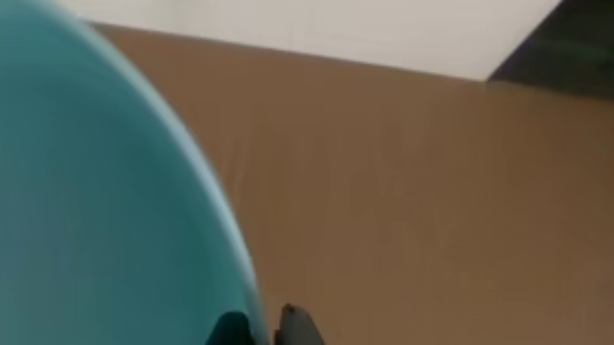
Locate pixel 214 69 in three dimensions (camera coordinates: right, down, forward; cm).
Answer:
(-6.8, -7.6, 51.6)

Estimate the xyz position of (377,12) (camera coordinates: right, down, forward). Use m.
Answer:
(0.044, -0.102, 0.450)

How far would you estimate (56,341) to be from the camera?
13.6 cm

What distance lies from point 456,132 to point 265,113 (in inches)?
5.40

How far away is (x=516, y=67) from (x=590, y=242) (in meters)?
0.13

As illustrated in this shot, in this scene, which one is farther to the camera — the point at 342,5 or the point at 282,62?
the point at 282,62

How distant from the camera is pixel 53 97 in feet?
0.42

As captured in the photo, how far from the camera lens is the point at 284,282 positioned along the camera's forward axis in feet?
1.59

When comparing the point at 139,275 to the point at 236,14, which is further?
the point at 236,14

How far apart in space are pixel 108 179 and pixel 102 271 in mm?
18

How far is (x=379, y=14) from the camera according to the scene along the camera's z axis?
452 mm

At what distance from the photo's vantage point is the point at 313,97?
51.7 cm

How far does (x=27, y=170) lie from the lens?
5.21 inches

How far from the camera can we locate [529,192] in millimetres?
513

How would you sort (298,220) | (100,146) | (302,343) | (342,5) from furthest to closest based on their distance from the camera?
(298,220) → (342,5) → (100,146) → (302,343)

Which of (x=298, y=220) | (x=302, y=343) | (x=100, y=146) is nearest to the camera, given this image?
(x=302, y=343)

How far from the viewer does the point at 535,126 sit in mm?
526

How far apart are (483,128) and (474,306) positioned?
0.410ft

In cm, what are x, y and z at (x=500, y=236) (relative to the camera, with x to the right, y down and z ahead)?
(13.0, 4.2, 50.3)

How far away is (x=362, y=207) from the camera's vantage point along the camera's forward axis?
50.0 centimetres

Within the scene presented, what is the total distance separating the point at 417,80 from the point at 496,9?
0.11 metres

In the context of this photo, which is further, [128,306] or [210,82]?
[210,82]

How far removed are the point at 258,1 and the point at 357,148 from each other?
0.13m
